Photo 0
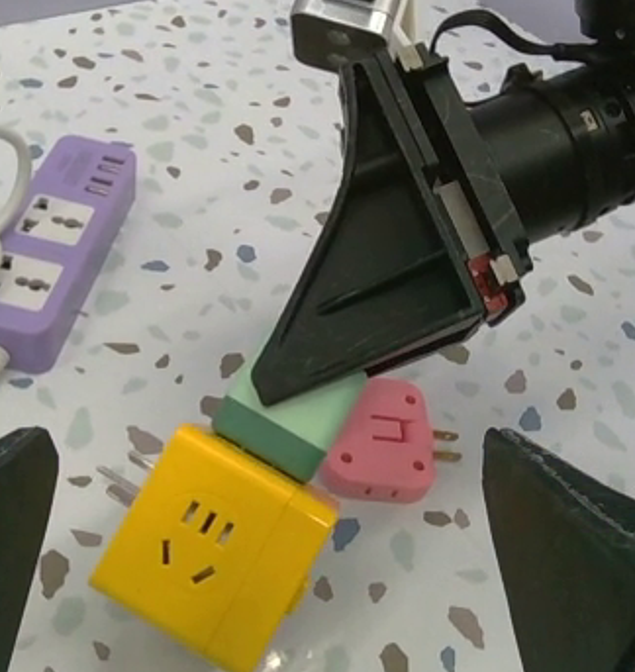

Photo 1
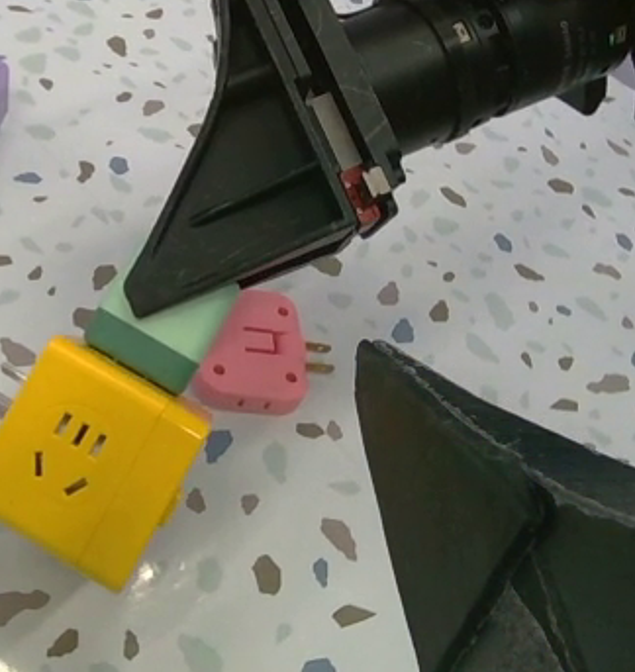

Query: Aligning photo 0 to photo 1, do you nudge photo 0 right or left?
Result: left
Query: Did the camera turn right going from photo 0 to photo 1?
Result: yes
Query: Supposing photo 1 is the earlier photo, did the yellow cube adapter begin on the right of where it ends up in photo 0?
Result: no
